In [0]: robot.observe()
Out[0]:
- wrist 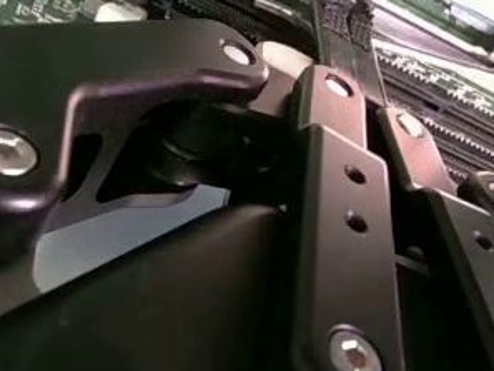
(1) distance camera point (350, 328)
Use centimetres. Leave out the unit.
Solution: 7.2
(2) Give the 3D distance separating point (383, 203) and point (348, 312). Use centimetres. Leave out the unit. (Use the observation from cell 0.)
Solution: 2.7
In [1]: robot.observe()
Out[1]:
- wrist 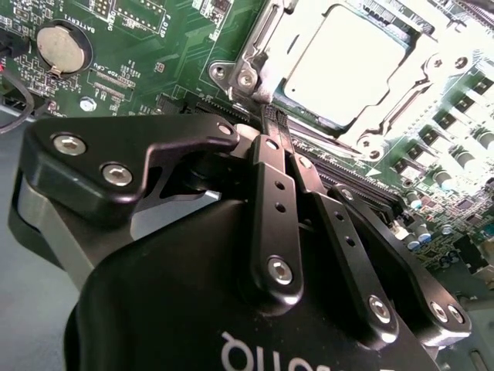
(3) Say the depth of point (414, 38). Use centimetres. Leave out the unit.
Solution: 12.6
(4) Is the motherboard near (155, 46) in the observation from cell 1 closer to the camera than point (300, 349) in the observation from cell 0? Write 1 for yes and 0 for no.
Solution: 0
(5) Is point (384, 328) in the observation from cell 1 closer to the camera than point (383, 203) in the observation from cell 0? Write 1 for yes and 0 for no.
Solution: 1
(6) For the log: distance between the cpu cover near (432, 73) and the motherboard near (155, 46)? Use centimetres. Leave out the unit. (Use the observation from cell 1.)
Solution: 12.4
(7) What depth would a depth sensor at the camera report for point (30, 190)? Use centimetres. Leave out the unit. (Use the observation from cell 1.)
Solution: 7.3
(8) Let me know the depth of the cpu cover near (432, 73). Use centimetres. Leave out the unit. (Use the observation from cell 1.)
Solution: 13.4
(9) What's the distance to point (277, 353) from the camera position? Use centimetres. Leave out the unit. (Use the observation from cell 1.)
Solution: 6.2
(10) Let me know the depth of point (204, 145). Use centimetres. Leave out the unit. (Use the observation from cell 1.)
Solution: 10.7
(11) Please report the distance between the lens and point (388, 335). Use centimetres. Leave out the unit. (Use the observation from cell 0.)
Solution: 7.4
